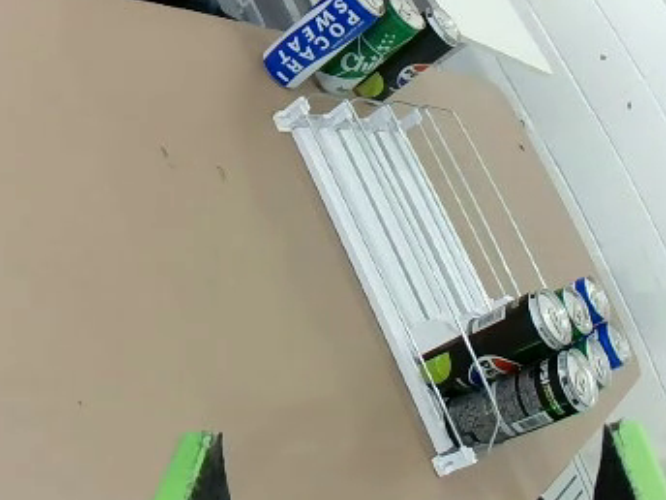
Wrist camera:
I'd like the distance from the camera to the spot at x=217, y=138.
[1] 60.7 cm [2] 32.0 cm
[1] 60.7 cm
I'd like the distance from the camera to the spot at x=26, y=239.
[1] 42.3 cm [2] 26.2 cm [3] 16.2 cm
[1] 42.3 cm
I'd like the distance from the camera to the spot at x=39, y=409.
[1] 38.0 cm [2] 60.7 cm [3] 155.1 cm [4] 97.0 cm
[1] 38.0 cm
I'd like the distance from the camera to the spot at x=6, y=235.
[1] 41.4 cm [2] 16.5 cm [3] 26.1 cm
[1] 41.4 cm
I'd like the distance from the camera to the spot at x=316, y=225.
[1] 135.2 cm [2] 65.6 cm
[2] 65.6 cm
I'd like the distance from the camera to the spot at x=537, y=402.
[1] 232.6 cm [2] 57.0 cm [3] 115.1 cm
[2] 57.0 cm
